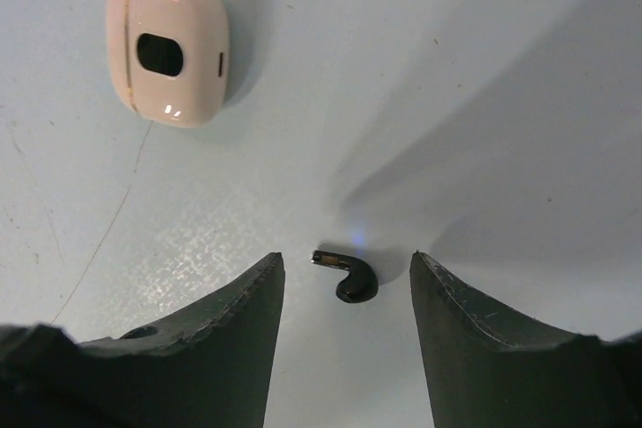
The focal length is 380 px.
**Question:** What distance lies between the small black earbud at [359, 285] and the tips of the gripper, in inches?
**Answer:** 0.7 in

